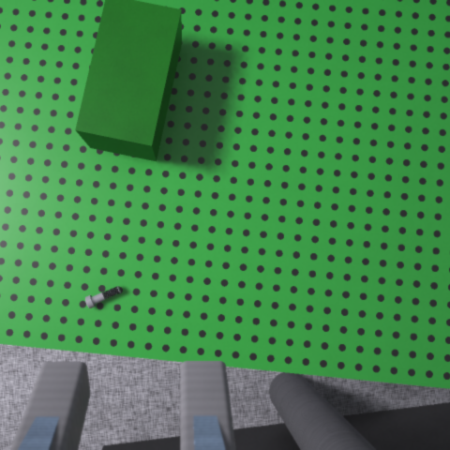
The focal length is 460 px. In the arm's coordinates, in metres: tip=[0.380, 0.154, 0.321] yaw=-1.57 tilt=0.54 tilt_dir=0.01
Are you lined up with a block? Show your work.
Block: at (130, 78)
Going straight down, the gripper lands at: (171, 294)
Offset right in the picture ≈ -0.025 m
Offset up in the picture ≈ 0.145 m
Picture right, in the arm's axes = (cos(yaw), sin(yaw)) = (cos(-1.57), sin(-1.57)) = (0.001, -1.000)
Picture up, in the arm's axes = (-sin(yaw), cos(yaw)) = (1.000, 0.001)
Move = offset right × picture right + offset up × picture up = -0.025 × (0.001, -1.000) + 0.145 × (1.000, 0.001) = (0.145, 0.025) m
Target = tip + move = (0.380, 0.154) + (0.145, 0.025) = (0.525, 0.179) m
Length of the move = √(0.145² + 0.025²) = 0.147 m
Lined up (within 0.02 m)? 0.147 ≥ 0.02, so no
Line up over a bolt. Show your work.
Bolt: at (101, 296)
Going straight down, the gripper lands at: (171, 294)
Offset right in the picture ≈ -0.051 m
Offset up in the picture ≈ -0.001 m
Picture right, in the arm's axes = (cos(yaw), sin(yaw)) = (cos(-1.57), sin(-1.57)) = (0.001, -1.000)
Picture up, in the arm's axes = (-sin(yaw), cos(yaw)) = (1.000, 0.001)
Move = offset right × picture right + offset up × picture up = -0.051 × (0.001, -1.000) + (-0.001) × (1.000, 0.001) = (-0.001, 0.051) m
Target = tip + move = (0.380, 0.154) + (-0.001, 0.051) = (0.379, 0.205) m
Length of the move = √((-0.001)² + 0.051²) = 0.051 m
Lined up before moving (within 0.02 m)? 0.051 ≥ 0.02, so no
